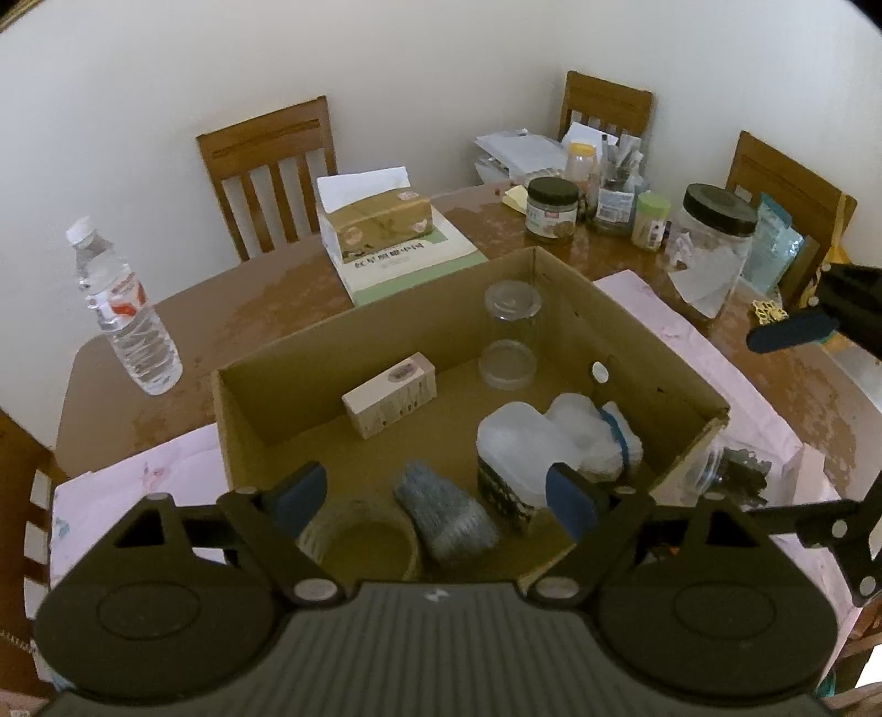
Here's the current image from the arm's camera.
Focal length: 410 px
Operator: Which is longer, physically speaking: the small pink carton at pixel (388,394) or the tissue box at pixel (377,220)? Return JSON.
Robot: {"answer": "tissue box"}
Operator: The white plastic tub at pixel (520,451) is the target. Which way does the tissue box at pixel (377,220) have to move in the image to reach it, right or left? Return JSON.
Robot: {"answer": "right"}
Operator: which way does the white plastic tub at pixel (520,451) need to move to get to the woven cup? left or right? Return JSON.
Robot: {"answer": "left"}
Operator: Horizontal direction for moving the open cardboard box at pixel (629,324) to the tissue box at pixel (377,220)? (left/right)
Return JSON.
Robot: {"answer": "left"}
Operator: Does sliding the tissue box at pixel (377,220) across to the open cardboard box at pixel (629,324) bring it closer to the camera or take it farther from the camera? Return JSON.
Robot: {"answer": "closer"}
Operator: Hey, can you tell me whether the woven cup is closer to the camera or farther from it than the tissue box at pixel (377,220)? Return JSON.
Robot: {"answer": "closer"}
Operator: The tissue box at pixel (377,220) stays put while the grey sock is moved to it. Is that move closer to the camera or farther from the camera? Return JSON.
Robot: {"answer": "farther"}
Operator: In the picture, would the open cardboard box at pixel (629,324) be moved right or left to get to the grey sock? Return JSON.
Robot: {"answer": "left"}
